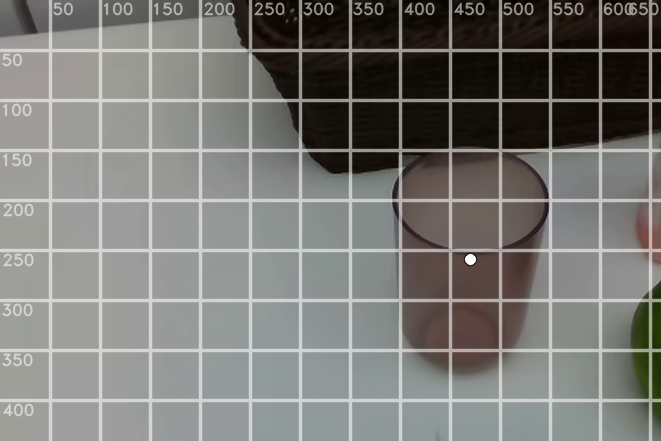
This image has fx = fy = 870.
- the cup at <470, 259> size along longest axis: 11.6 cm
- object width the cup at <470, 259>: 6.7 cm
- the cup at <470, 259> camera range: 39.1 cm
